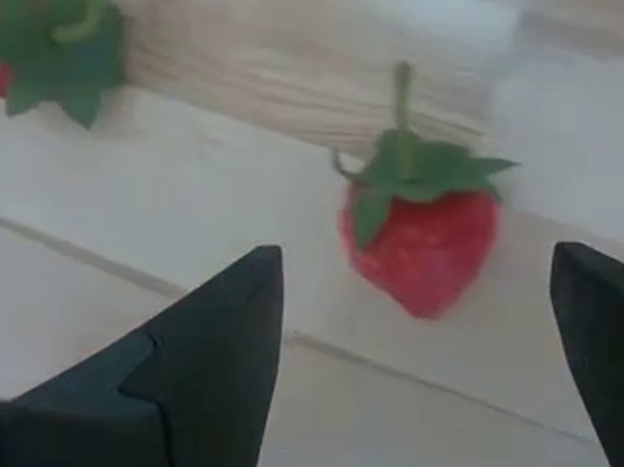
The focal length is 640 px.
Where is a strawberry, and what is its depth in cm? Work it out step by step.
Pixel: (419, 215)
Endpoints: (356, 270), (458, 144)
Size in the image = √((458 − 356)² + (270 − 144)²) = 162 px
Actual size ≈ 3.7 cm
Distance = focal length × actual size / size in the image = 640 × 3.7 / 162 = 14.6 cm
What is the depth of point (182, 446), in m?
0.062
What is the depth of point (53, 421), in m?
0.042
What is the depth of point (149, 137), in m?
0.163
